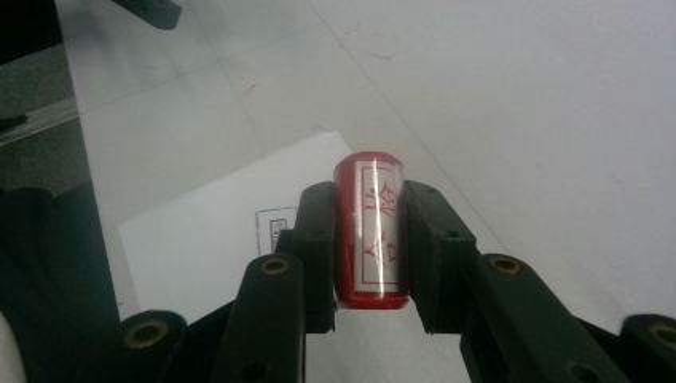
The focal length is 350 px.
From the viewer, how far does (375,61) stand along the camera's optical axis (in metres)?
0.261

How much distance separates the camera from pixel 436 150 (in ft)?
0.727

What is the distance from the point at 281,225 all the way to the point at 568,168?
0.584 feet

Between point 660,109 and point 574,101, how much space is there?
54 mm

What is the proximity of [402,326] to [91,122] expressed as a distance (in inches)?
9.65

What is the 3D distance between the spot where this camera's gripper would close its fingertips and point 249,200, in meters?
0.113

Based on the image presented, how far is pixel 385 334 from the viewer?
0.562 ft

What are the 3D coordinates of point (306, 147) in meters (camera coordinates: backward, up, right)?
(-0.224, 0.028, -0.020)

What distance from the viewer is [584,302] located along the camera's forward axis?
0.576 ft

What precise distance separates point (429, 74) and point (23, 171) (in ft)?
3.533

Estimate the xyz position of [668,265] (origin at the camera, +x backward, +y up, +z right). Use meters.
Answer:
(-0.183, -0.040, 0.176)

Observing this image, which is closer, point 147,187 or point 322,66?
point 147,187

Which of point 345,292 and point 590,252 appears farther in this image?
point 590,252

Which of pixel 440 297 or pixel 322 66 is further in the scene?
pixel 322 66

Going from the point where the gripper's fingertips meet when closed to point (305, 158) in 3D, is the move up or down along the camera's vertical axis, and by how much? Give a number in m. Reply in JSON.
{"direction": "up", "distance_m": 0.027}

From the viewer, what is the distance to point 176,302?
18.1cm

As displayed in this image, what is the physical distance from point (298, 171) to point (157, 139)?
0.333 ft

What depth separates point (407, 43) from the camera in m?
0.269

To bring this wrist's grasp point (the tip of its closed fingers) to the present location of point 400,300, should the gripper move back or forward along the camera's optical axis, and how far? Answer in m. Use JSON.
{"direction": "back", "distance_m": 0.026}

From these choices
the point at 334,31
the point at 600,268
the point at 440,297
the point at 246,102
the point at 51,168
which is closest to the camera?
the point at 440,297

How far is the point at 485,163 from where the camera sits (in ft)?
0.708

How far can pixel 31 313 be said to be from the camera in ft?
0.848

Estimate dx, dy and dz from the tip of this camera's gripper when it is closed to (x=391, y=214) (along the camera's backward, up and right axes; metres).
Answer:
(0.020, 0.000, 0.006)

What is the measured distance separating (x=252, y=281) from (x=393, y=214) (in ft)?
0.140

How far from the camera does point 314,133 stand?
0.756ft

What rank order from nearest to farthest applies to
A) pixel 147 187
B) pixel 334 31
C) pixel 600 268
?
pixel 600 268
pixel 147 187
pixel 334 31

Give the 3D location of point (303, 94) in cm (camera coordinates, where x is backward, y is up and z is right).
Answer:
(-24.8, 6.9, -2.4)
